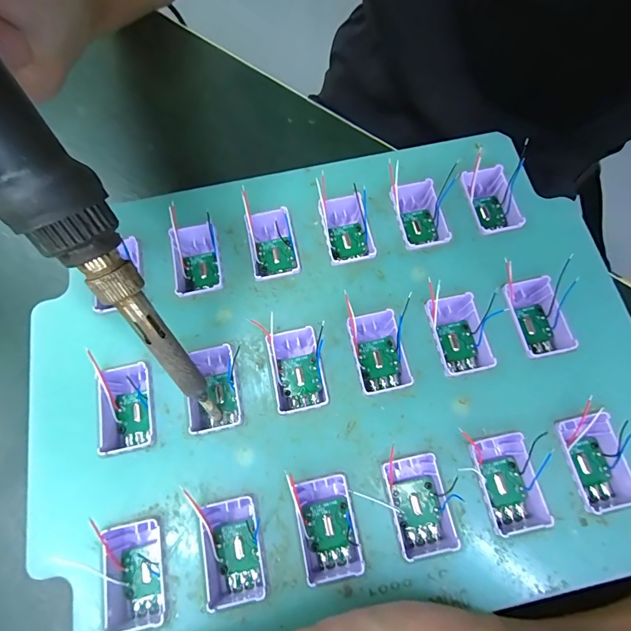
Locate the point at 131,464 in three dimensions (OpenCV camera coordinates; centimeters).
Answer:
(-6.4, 5.3, 12.7)

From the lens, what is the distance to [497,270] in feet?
0.466

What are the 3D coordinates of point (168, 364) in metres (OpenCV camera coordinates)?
(-0.047, 0.017, 0.119)

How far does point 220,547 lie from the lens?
0.395 feet

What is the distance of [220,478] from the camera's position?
123 mm

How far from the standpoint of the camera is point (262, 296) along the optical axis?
14.6cm

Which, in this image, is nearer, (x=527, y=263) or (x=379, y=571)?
(x=379, y=571)

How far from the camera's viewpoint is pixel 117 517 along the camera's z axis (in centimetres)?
12.1

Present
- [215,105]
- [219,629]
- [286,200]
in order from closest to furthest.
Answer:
1. [219,629]
2. [286,200]
3. [215,105]

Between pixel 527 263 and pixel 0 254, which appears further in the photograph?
pixel 0 254

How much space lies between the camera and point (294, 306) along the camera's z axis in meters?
0.143

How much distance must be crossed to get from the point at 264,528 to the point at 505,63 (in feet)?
1.231

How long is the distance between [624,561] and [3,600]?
0.755 feet

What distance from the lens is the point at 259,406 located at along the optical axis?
13.0 cm

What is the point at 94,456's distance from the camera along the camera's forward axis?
0.128 meters

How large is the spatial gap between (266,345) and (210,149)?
0.141m

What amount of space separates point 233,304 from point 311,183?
0.212ft

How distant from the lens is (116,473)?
12.6cm

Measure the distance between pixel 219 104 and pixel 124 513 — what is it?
22.0 cm

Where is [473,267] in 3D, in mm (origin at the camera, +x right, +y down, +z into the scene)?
(66, -19, 144)

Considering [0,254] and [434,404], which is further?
[0,254]

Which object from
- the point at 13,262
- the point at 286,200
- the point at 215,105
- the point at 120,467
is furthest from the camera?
the point at 215,105

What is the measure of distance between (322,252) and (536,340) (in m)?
0.095
